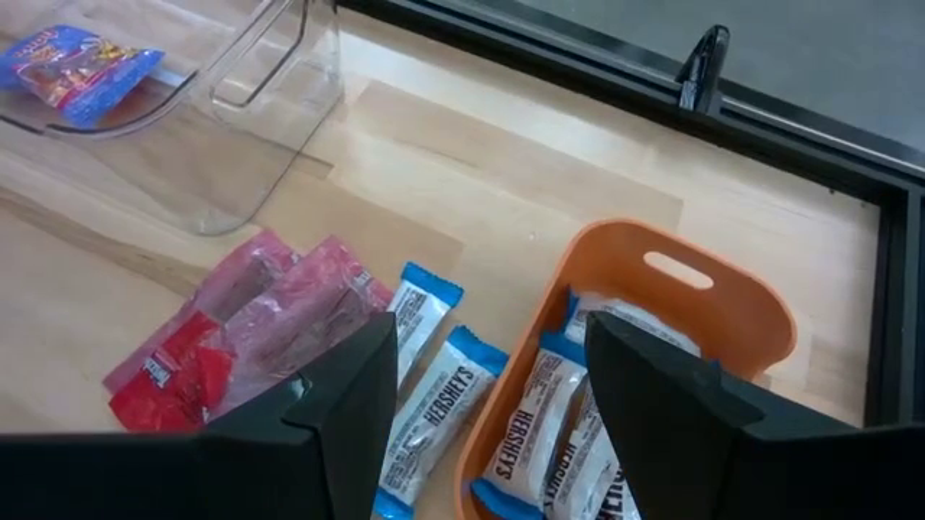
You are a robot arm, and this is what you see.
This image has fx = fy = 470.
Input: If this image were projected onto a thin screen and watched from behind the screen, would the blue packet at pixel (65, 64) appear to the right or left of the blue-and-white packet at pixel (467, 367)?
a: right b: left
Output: a
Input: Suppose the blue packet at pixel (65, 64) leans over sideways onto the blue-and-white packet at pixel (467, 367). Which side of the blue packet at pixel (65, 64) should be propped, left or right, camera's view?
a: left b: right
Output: b
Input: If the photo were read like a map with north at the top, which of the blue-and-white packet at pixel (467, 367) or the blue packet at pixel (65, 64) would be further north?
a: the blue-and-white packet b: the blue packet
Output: b
